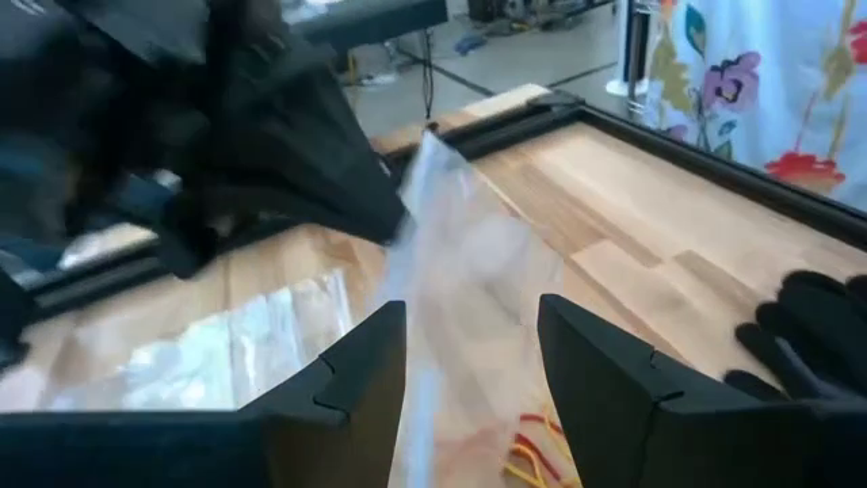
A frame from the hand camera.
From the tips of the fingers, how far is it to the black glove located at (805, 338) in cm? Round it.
28 cm.
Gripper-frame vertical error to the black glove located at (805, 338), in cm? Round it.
Down 9 cm.
